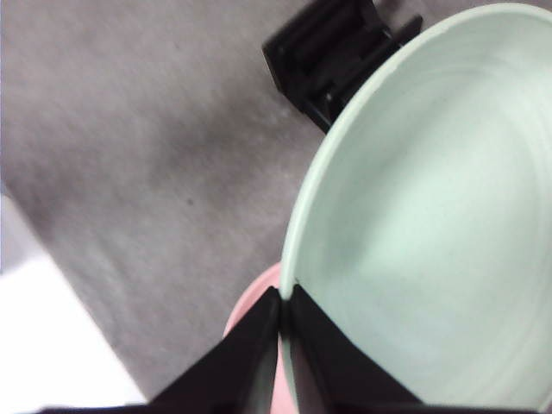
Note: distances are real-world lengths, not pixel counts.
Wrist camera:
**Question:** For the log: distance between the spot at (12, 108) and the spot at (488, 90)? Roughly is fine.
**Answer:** 509 millimetres or so.

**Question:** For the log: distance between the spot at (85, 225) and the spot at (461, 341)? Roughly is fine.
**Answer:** 381 millimetres or so.

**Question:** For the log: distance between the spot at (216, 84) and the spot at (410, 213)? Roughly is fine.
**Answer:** 323 millimetres or so.

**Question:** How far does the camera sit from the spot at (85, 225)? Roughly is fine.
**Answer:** 416 millimetres or so.

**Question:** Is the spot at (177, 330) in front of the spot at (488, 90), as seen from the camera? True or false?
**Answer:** False

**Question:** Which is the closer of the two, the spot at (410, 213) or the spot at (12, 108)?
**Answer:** The spot at (410, 213), it seems.

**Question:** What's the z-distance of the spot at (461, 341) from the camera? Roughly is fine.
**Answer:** Close to 168 millimetres.

